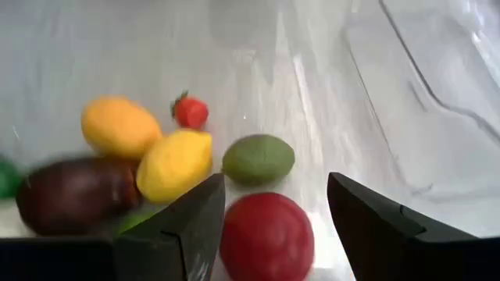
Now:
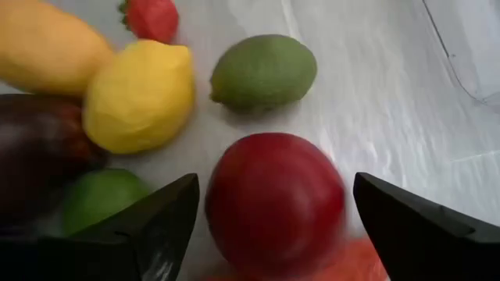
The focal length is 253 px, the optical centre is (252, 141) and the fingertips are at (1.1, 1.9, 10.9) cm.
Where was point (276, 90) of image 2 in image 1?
[265, 171]
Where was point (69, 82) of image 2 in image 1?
[133, 150]
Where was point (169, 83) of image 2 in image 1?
[196, 159]
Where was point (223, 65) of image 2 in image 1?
[231, 152]
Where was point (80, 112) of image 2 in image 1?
[135, 170]
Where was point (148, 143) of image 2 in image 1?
[175, 196]
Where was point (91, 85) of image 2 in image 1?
[146, 154]
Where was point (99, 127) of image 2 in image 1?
[147, 182]
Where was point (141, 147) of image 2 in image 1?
[169, 198]
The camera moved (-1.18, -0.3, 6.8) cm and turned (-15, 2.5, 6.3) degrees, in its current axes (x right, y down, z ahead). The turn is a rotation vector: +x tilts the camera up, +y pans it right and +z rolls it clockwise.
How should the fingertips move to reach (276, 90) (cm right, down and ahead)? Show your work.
Match in image 1: (265, 171)
Lens distortion: small
Corrected for the turn = (265, 171) rotated by (15, -2.5, -6.3) degrees = (253, 103)
Disparity in x = 253 − 276 = -23 px
Pixels from centre = 253 − 252 = 1 px
Depth = (focal length × move right − pixels from centre × move ahead) / disparity = (253 × (-1.18) − 1 × 6.8) / (-23) = (-298.54 − 6.8) / (-23) = -305.34 / (-23) = 13.3 cm
Right of the camera = (x − centre x) × depth / focal length = (276 − 252) × 13.3 / 253 = 1.3 cm
Down from the camera = (y − centre y) × depth / focal length = (90 − 141) × 13.3 / 253 = -2.7 cm
From the fingertips = (right, down, depth) − fingertips = (1.3, -2.7, 13.3) − (1.1, 1.9, 10.9) = (0.2, -4.6, 2.4) cm
Between the fingers? no
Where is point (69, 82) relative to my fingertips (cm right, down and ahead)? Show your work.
Match in image 1: (133, 150)
Lens distortion: small
Corrected for the turn = (133, 150) rotated by (15, -2.5, -6.3) degrees = (115, 97)
Disparity in x = 115 − 69 = 46 px
Pixels from centre = 115 − 252 = -137 px
Depth = (focal length × move right − pixels from centre × move ahead) / disparity = (253 × (-1.18) − (-137) × 6.8) / 46 = (-298.54 − (-931.6)) / 46 = 633.06 / 46 = 13.8 cm
Right of the camera = (x − centre x) × depth / focal length = (69 − 252) × 13.8 / 253 = -10.0 cm
Down from the camera = (y − centre y) × depth / focal length = (82 − 141) × 13.8 / 253 = -3.2 cm
From the fingertips = (right, down, depth) − fingertips = (-10.0, -3.2, 13.8) − (1.1, 1.9, 10.9) = (-11.1, -5.1, 2.9) cm
Between the fingers? no
